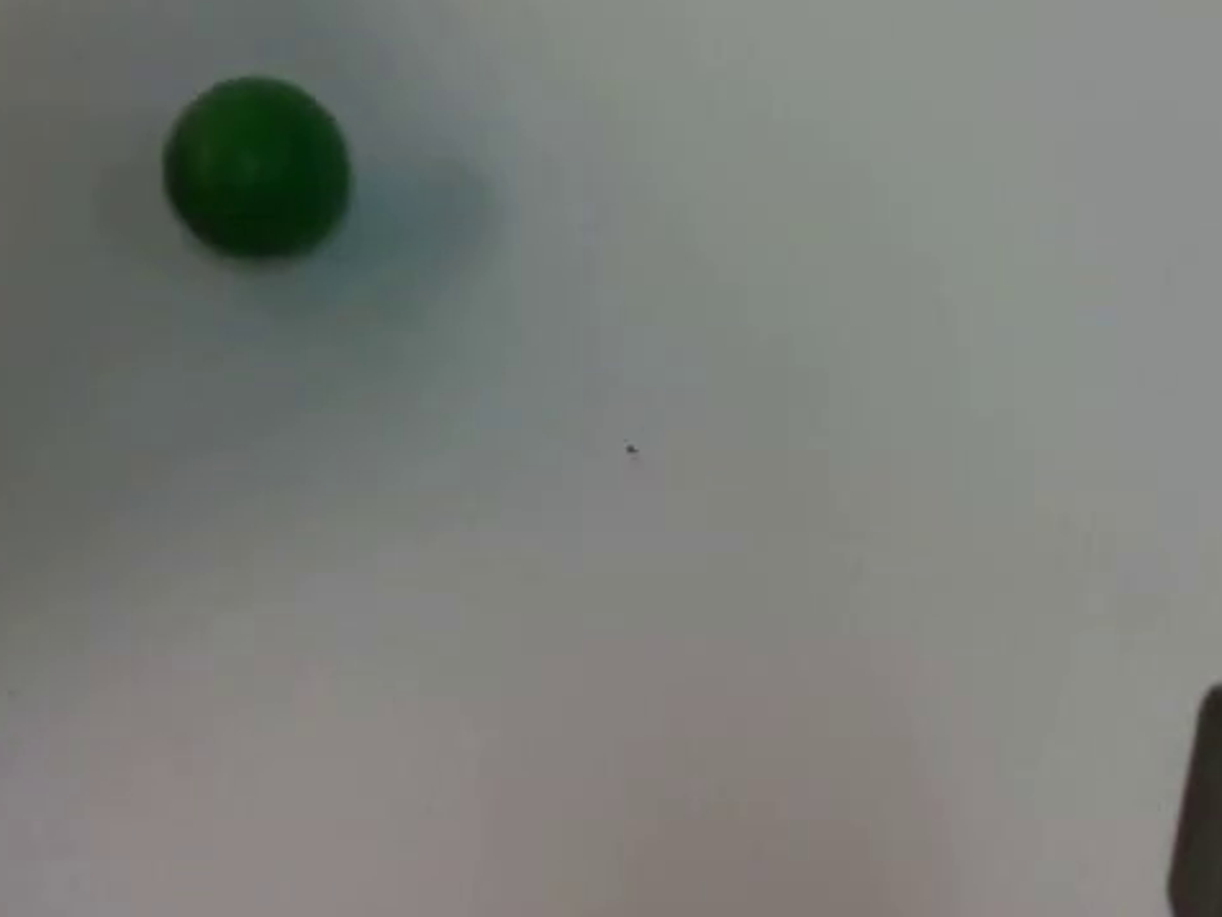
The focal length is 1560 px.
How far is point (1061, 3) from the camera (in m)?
0.419
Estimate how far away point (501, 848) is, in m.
0.354
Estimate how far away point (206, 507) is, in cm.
38.8
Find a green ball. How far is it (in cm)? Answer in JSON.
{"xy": [258, 170], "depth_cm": 37.8}
